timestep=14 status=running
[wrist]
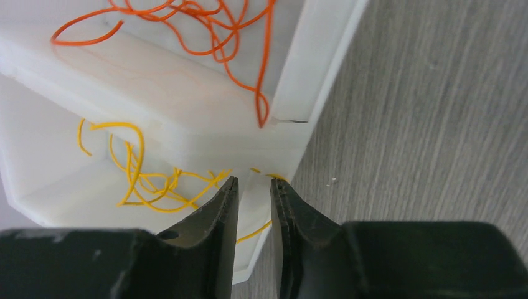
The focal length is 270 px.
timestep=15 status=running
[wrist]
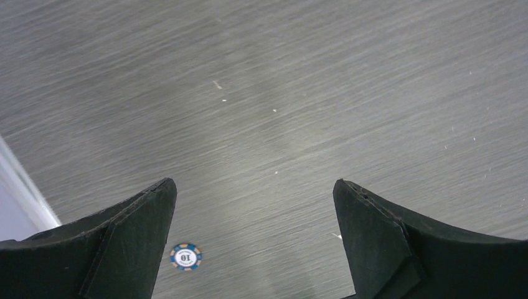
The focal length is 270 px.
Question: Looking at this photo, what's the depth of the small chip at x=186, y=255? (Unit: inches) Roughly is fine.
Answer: 14 in

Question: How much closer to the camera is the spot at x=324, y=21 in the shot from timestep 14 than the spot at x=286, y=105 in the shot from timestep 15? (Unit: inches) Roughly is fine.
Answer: 7 in

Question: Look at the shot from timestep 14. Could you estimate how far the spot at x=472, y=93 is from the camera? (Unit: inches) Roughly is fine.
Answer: 5 in

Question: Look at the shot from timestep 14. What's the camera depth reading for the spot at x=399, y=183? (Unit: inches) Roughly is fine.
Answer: 6 in

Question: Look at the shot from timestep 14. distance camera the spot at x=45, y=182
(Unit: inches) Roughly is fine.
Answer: 8 in

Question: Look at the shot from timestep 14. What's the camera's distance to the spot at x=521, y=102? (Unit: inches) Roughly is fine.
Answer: 5 in

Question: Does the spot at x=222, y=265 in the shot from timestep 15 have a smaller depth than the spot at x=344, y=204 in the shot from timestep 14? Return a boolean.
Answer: False

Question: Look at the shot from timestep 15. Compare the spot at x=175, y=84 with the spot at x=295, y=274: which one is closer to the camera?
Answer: The spot at x=175, y=84

